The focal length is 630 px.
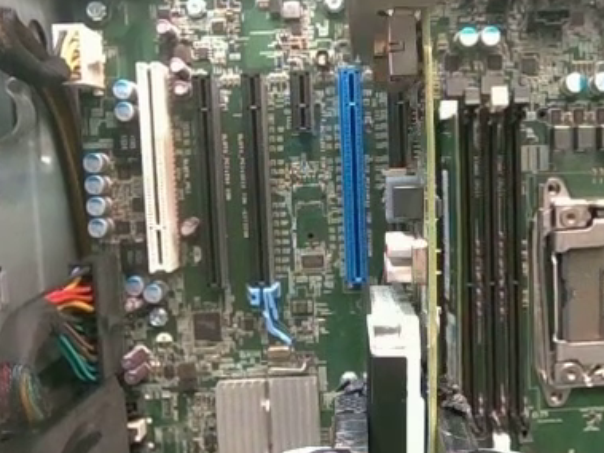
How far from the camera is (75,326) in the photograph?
0.839ft

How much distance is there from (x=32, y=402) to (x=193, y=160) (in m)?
0.113

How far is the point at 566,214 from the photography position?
0.262m

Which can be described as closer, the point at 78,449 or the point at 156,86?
the point at 78,449

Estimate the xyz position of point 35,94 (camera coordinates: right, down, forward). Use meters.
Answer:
(-0.103, -0.052, 0.256)

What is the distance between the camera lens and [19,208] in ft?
0.795

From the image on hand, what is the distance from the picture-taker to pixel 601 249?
26.4cm

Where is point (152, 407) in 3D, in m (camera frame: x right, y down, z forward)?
(-0.066, 0.080, 0.287)

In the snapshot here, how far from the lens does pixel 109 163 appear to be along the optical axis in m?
0.277

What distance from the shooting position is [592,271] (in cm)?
26.5

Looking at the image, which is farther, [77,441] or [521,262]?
[521,262]

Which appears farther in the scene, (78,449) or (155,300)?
(155,300)

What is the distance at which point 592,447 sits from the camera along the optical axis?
0.276 m

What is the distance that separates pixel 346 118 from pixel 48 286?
0.450ft

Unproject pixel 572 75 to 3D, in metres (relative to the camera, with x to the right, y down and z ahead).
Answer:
(0.114, -0.064, 0.253)

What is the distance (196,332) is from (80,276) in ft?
0.178

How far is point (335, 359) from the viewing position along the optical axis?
11.02 inches

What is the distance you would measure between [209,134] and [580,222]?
164 mm

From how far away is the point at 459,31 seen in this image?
0.262m

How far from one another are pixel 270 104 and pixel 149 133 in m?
0.051

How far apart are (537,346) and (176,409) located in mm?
163
